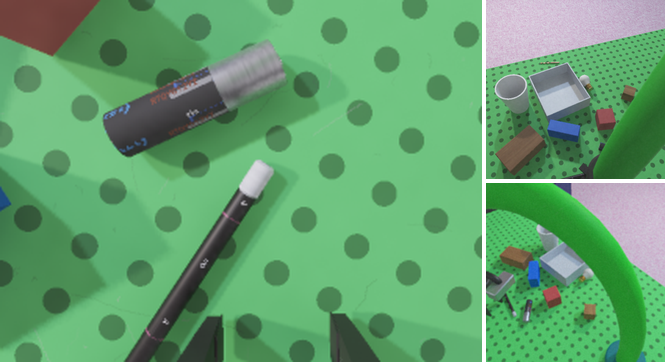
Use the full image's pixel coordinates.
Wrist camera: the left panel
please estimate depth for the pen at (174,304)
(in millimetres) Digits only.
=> 133
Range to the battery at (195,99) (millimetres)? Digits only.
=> 113
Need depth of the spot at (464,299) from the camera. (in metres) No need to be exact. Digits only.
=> 0.13
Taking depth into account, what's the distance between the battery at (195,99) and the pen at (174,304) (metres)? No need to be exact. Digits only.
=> 0.08
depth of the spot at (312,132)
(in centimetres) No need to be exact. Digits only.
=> 13
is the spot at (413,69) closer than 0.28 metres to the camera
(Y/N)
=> Y.
